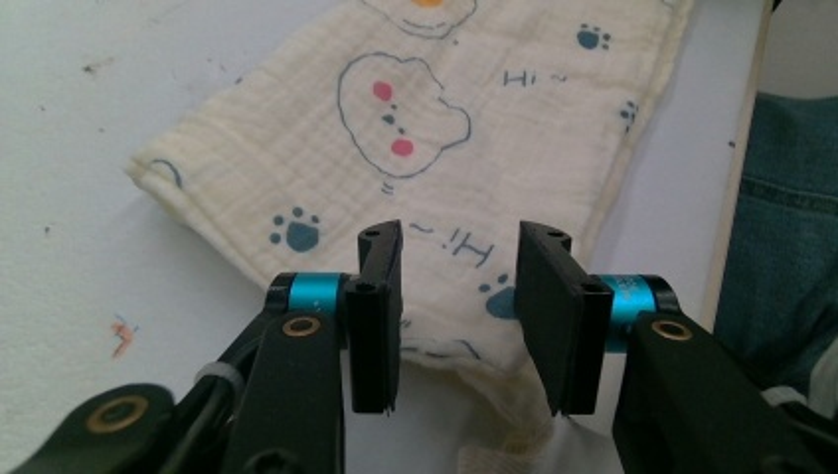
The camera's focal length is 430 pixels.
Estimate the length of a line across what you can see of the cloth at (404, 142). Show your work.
Actual span: about 14.0 cm
Endpoints: (239, 84), (606, 214)
Apparent span = sqrt((606 - 239)^2 + (214 - 84)^2) = 389 px
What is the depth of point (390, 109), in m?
0.173
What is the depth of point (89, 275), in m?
0.136
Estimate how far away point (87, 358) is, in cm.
12.2
